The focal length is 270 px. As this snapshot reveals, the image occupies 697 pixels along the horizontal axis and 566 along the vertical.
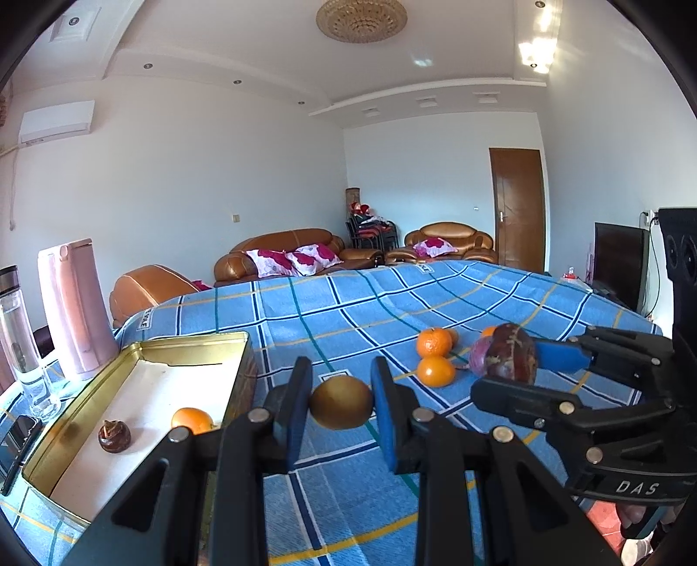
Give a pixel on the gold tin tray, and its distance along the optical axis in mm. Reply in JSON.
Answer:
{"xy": [144, 348], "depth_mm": 308}

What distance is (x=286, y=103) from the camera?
10.148ft

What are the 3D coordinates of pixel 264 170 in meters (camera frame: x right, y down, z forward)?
(-0.985, -1.633, 3.057)

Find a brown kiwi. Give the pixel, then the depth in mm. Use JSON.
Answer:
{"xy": [342, 403], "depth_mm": 99}

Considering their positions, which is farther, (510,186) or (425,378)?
(510,186)

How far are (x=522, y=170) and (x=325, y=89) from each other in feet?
10.581

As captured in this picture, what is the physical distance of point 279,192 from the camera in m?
3.331

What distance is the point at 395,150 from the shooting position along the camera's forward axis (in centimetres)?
405.2

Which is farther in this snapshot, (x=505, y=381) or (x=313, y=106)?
(x=313, y=106)

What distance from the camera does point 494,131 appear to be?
311.9cm

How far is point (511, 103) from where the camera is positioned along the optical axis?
8.520ft

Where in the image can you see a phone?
[20,436]

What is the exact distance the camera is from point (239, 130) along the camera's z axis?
2606mm

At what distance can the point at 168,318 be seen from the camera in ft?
1.409

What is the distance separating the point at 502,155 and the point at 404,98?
69.36 inches

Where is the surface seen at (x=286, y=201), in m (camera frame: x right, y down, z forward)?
(-0.740, -1.325, 3.448)

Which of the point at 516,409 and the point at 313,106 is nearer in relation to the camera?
the point at 516,409

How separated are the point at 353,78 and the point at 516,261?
11.981 ft

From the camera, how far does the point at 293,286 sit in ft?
1.714

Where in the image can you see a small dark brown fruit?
[114, 436]

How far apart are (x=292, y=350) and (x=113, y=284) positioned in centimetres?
236.1
